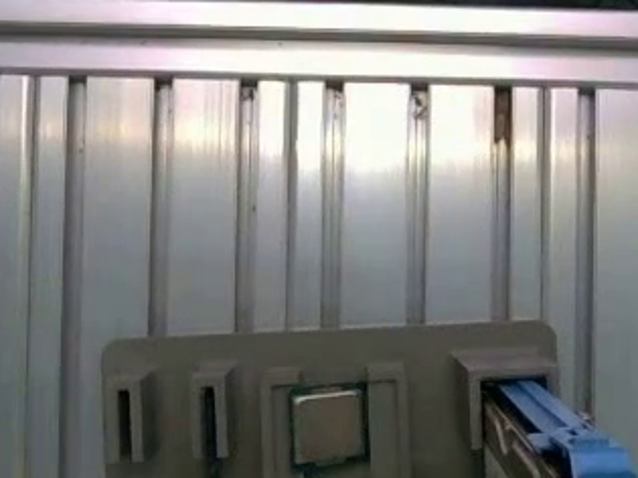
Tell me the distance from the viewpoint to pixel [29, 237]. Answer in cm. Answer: 38.6
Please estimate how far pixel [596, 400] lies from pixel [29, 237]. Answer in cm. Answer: 27.7
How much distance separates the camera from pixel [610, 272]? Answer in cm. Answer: 37.3
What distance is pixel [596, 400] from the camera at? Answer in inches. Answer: 14.7
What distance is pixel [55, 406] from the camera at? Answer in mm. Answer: 383
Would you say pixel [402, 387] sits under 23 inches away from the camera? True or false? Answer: True.
